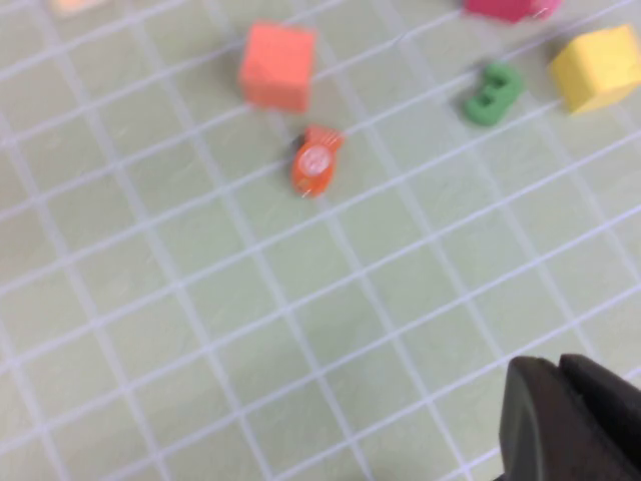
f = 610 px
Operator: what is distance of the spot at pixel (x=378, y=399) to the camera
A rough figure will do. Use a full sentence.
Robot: The camera sees the spot at pixel (x=378, y=399) at a depth of 0.34 m.
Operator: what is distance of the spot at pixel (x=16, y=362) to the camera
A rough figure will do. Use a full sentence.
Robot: The camera sees the spot at pixel (x=16, y=362) at a depth of 0.33 m.
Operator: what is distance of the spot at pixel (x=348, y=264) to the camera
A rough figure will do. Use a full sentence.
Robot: The camera sees the spot at pixel (x=348, y=264) at a depth of 0.35 m.
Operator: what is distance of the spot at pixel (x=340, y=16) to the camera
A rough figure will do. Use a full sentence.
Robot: The camera sees the spot at pixel (x=340, y=16) at a depth of 0.38 m.
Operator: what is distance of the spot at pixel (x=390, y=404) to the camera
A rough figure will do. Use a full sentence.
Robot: The camera sees the spot at pixel (x=390, y=404) at a depth of 0.34 m.
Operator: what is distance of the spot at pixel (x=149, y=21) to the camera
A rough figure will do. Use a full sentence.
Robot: The camera sees the spot at pixel (x=149, y=21) at a depth of 0.38 m.
